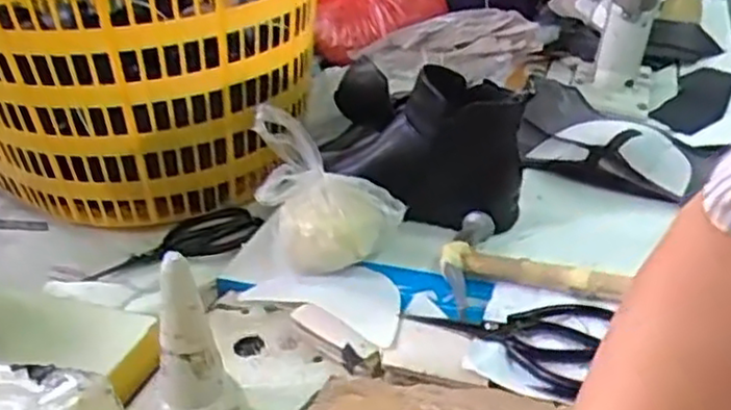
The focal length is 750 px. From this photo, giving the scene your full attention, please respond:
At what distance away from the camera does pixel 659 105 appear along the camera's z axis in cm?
97.2

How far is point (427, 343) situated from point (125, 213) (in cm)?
42.6

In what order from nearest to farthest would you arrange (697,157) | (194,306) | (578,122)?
(194,306) < (697,157) < (578,122)

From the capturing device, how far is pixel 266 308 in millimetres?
662

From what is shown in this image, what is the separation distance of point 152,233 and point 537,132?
0.447 metres

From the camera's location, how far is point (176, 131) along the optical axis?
2.506 feet

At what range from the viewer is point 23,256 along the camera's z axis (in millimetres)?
792

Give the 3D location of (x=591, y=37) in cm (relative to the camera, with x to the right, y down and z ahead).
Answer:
(34.5, -25.5, 113.6)

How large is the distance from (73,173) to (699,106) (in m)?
0.765

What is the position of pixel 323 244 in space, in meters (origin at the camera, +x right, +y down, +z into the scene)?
(-0.037, 0.035, 0.661)

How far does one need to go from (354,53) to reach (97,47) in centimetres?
54.3

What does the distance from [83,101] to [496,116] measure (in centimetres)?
40.2

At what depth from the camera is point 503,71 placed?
106.2 cm

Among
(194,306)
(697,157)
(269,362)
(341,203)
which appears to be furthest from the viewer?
(697,157)

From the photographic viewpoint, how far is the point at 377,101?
0.917m

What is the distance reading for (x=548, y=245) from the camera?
739 mm

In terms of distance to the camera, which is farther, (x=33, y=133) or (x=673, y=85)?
(x=673, y=85)

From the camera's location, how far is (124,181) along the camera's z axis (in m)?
0.787

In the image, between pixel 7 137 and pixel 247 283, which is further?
pixel 7 137

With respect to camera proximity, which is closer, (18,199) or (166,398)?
(166,398)

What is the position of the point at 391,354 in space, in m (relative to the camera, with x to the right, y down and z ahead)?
(0.020, 0.115, 0.575)

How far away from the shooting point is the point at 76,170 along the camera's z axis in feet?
2.595

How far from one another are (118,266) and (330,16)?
642mm
